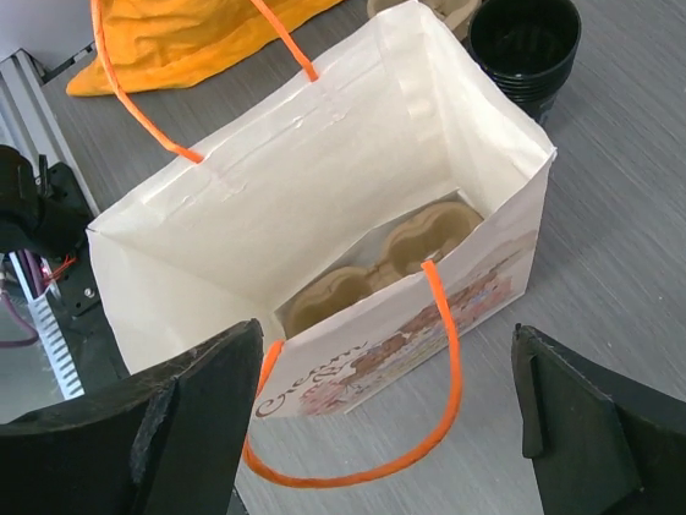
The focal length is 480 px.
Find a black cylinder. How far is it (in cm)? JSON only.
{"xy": [526, 29], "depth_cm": 43.1}
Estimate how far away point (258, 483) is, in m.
0.463
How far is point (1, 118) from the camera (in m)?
0.639
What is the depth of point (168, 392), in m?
0.089
